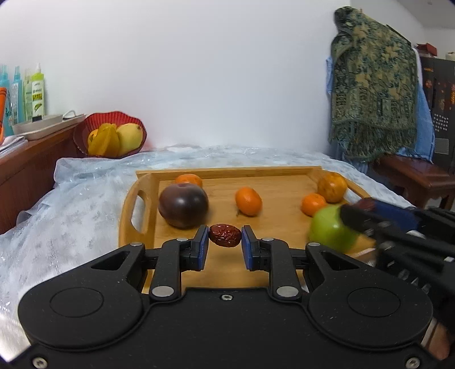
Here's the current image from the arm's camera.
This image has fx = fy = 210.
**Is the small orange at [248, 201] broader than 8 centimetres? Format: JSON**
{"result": false}

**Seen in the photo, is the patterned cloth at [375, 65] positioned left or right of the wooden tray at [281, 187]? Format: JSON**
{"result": "right"}

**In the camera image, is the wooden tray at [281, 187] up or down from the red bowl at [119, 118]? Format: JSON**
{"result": "down"}

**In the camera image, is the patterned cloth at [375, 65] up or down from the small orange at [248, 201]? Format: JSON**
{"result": "up"}

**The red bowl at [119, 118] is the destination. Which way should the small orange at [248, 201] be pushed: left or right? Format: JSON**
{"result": "left"}

